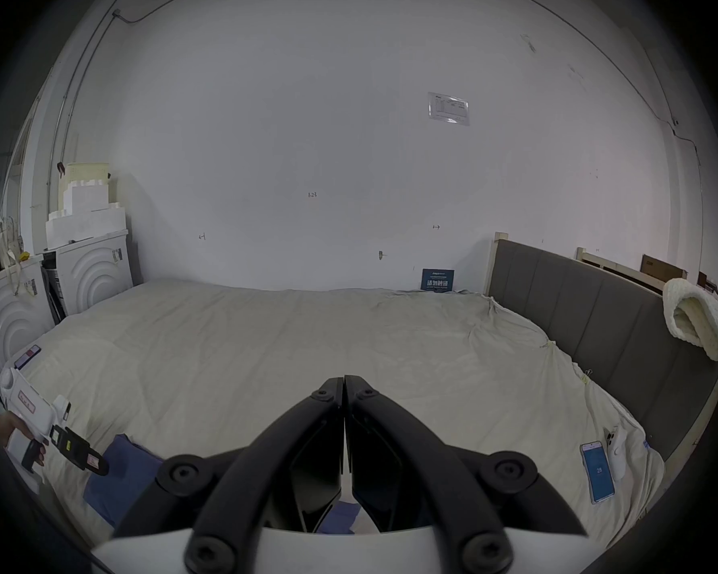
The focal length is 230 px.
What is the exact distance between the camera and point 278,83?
0.804 metres

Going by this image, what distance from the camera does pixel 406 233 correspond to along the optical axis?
42.50 inches

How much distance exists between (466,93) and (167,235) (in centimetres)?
189.5

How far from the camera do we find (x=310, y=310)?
34.10 inches

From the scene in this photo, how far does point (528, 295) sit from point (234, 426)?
39.77 inches

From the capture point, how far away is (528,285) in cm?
74.5

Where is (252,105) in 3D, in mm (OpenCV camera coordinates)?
(-537, -931, 837)

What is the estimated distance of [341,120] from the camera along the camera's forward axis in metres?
0.895

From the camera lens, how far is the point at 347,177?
3.246ft

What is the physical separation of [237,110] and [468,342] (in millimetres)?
1469

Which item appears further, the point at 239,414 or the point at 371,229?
the point at 371,229

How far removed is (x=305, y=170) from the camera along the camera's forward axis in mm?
971

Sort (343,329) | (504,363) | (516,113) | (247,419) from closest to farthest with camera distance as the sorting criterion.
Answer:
(247,419)
(504,363)
(343,329)
(516,113)

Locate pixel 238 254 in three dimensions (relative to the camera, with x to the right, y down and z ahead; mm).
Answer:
(-634, -169, 1090)

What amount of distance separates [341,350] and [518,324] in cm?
63.9

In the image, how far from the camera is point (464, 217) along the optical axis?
105.5 centimetres

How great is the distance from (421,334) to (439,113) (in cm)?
105.2

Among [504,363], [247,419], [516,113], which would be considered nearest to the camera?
[247,419]

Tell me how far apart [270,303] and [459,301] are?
82.4 centimetres

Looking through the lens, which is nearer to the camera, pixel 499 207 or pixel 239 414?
pixel 239 414

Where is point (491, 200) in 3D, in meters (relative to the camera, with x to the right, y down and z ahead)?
(0.706, -0.448, 1.024)

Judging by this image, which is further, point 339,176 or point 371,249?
point 371,249

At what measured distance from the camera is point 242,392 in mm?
430
